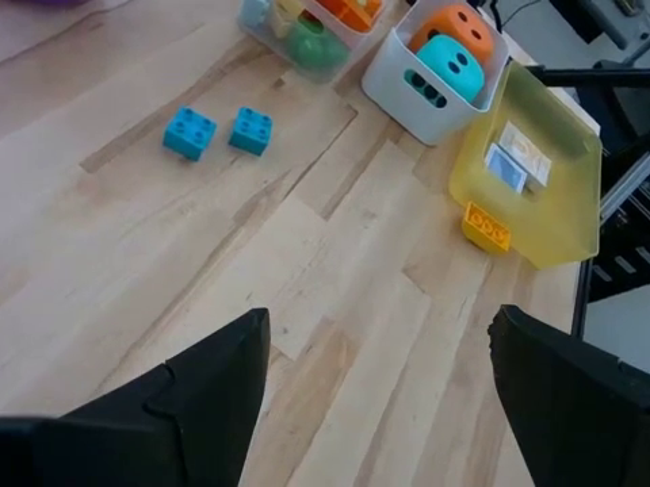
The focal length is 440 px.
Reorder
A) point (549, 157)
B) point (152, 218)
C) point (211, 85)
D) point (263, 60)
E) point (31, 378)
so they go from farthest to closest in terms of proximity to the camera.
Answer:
point (549, 157), point (263, 60), point (211, 85), point (152, 218), point (31, 378)

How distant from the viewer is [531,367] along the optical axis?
0.269 feet

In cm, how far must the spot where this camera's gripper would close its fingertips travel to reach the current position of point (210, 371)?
4.9

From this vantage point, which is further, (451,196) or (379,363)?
(451,196)

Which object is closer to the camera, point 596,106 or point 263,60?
point 263,60

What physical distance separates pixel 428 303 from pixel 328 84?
0.268 meters

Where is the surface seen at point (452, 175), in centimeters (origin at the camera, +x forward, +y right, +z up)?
(53.1, 15.6, 8.3)

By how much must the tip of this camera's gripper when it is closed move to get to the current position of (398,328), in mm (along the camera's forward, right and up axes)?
(294, 55, -58)

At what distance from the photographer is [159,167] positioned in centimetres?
36.0

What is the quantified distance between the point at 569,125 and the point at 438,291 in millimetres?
392

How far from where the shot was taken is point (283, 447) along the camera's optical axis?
1.024ft

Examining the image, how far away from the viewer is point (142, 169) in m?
0.352

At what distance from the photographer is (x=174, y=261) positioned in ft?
1.091

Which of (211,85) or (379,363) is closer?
(379,363)

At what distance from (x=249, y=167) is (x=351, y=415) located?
231 millimetres

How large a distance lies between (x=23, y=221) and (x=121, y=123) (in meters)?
0.110

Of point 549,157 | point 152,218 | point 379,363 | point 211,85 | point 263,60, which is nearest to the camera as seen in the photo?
point 152,218

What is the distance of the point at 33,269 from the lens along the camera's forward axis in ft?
0.945

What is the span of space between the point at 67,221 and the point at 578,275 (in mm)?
588

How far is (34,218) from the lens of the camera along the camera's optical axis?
30.1cm

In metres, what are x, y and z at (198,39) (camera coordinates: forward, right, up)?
(0.436, -0.124, 0.201)

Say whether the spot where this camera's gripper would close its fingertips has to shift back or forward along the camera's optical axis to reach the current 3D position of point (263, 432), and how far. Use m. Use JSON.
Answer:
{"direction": "forward", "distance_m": 0.201}

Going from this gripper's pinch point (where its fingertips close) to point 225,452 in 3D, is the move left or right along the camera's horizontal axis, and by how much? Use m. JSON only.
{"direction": "left", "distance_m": 0.031}

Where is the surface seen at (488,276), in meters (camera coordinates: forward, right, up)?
(0.490, 0.185, -0.038)

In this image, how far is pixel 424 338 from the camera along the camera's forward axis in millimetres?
411

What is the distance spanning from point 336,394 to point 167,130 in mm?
251

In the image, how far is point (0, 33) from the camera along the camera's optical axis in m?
0.345
